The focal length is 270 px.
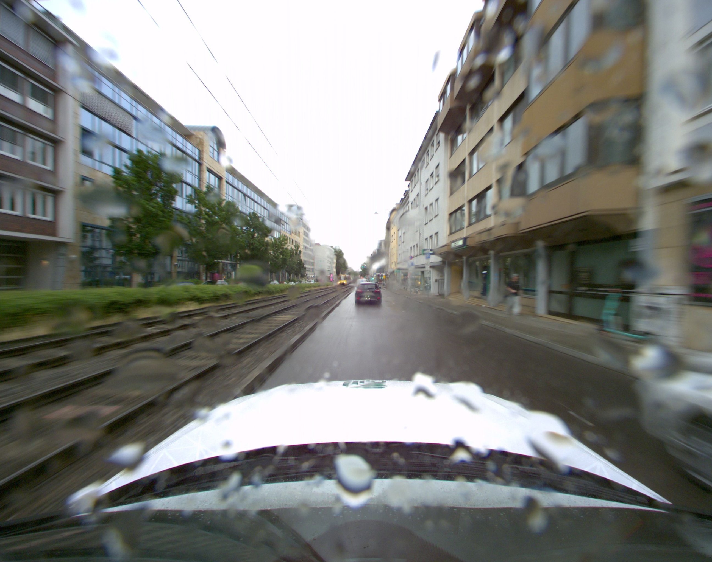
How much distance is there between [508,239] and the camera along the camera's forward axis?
10.5 meters

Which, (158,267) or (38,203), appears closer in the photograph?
(38,203)

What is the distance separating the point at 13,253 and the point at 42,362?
21581 mm

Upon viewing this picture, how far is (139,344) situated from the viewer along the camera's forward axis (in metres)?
6.40

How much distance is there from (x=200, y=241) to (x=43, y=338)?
23327 millimetres

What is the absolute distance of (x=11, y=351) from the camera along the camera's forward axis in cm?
543

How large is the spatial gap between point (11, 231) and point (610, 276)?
2716cm

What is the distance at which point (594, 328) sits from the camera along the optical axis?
23.3 ft

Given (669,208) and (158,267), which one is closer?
(669,208)

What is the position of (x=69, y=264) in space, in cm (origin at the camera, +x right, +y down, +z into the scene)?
(-2000, -100, 1825)

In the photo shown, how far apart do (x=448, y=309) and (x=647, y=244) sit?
7.60m

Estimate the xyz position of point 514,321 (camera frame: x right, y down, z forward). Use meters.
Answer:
(5.05, 1.37, 8.75)

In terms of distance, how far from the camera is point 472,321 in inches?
384

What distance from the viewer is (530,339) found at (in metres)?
6.59

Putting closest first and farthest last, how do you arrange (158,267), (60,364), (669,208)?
(60,364)
(669,208)
(158,267)

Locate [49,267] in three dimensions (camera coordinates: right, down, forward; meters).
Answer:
(-20.57, -0.76, 17.60)

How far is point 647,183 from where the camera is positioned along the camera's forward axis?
587 cm

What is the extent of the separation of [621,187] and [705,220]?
5.56 ft

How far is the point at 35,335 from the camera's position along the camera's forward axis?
6.42 m

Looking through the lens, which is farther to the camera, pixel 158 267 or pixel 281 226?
pixel 281 226

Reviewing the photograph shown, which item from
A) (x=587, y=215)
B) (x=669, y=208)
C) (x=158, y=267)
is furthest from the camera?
(x=158, y=267)

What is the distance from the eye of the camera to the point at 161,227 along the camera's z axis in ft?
66.1

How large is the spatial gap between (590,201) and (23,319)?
14376 mm
